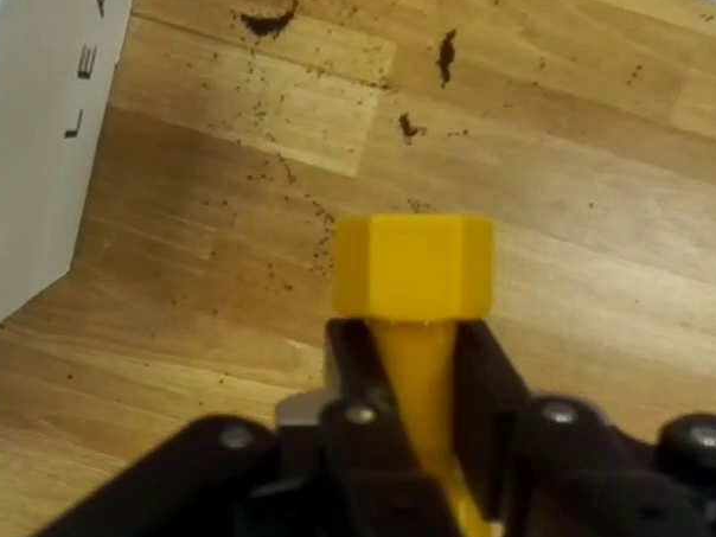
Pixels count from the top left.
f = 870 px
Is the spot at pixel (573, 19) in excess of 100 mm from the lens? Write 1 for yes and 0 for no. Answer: 1
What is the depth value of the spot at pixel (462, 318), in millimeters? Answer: 165 mm
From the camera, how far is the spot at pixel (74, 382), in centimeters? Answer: 27.1 cm
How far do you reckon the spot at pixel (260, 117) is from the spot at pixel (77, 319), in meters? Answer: 0.086 m
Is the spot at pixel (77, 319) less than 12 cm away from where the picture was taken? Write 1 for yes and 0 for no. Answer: 0
